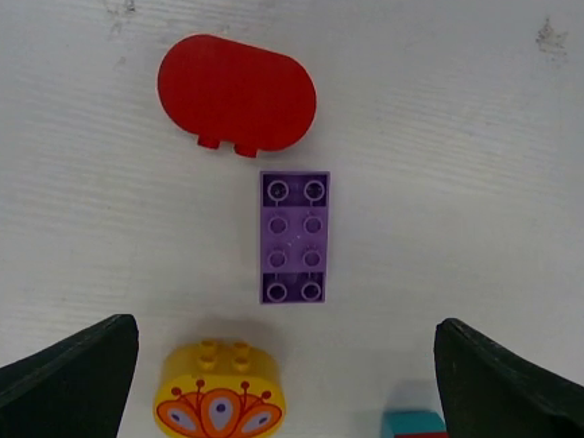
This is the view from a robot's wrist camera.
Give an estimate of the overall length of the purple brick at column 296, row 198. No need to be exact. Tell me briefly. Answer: Looks like 6 centimetres.
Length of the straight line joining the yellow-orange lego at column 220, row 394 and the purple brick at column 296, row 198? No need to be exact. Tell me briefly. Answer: Approximately 10 centimetres.
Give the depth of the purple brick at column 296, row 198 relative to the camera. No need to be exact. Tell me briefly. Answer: Close to 24 centimetres.
